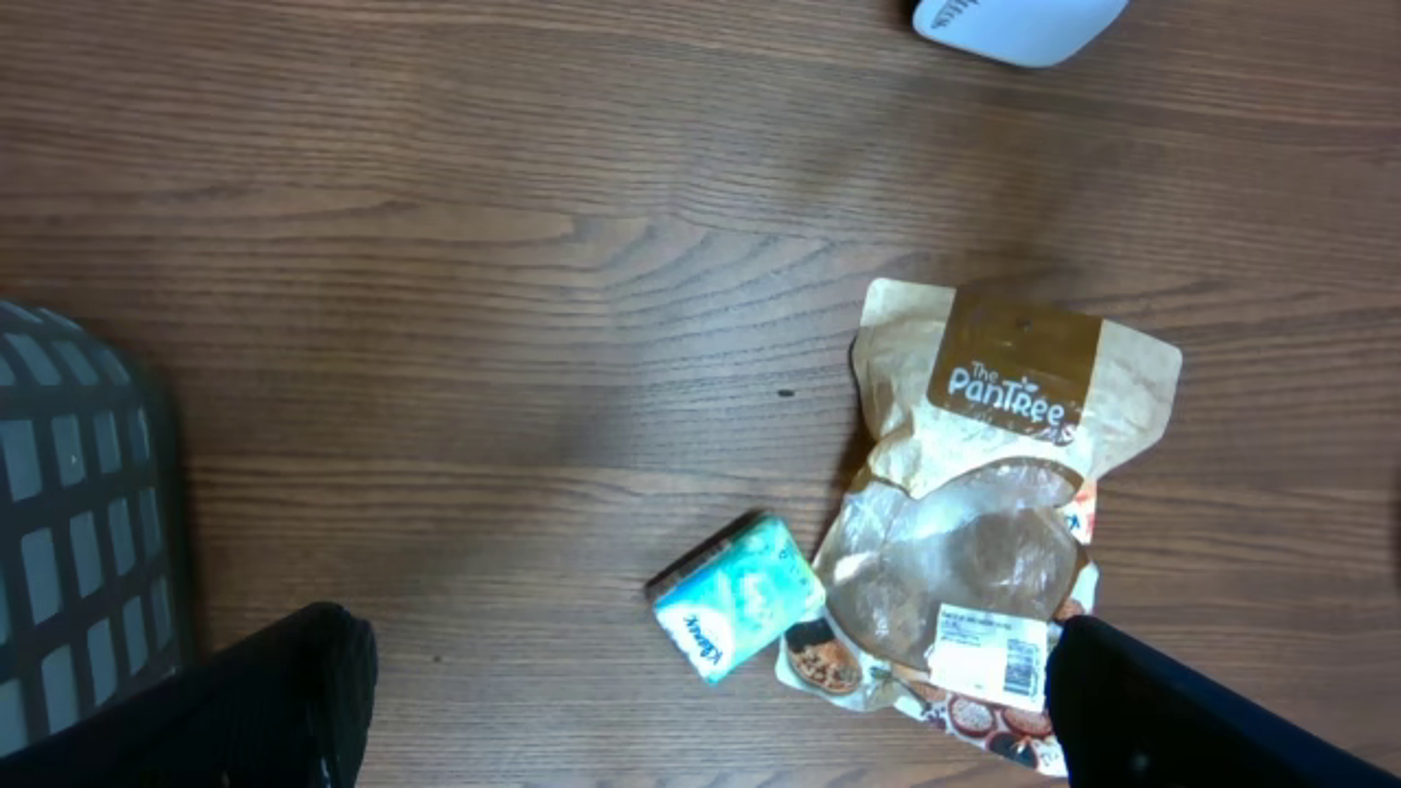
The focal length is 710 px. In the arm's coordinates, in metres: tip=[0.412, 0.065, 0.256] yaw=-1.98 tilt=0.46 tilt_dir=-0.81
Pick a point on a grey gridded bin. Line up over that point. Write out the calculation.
Grey gridded bin: pixel (95, 561)
Going straight down, the gripper lands at: (604, 443)
Offset right in the image ~ -0.171 m
Offset up in the image ~ -0.027 m
Image right, in the arm's axes = (cos(yaw), sin(yaw)) = (cos(-1.98), sin(-1.98)) = (-0.398, -0.917)
Image up, in the arm's axes = (-sin(yaw), cos(yaw)) = (0.917, -0.398)
Move = offset right * image right + offset up * image up = -0.171 * (-0.398, -0.917) + (-0.027) * (0.917, -0.398) = (0.043, 0.168) m
Target = tip + move = (0.412, 0.065) + (0.043, 0.168) = (0.455, 0.233) m
Distance to move = sqrt(0.043**2 + 0.168**2) = 0.173 m
Already lined up (within 0.02 m)? 0.173 >= 0.02, so no
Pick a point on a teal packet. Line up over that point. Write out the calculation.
Teal packet: pixel (740, 589)
Going straight down, the gripper lands at: (604, 443)
Offset right in the image ~ 0.064 m
Offset up in the image ~ -0.068 m
Image right, in the arm's axes = (cos(yaw), sin(yaw)) = (cos(-1.98), sin(-1.98)) = (-0.398, -0.917)
Image up, in the arm's axes = (-sin(yaw), cos(yaw)) = (0.917, -0.398)
Move = offset right * image right + offset up * image up = 0.064 * (-0.398, -0.917) + (-0.068) * (0.917, -0.398) = (-0.088, -0.032) m
Target = tip + move = (0.412, 0.065) + (-0.088, -0.032) = (0.324, 0.033) m
Distance to move = sqrt((-0.088)**2 + (-0.032)**2) = 0.094 m
Already lined up (within 0.02 m)? 0.094 >= 0.02, so no
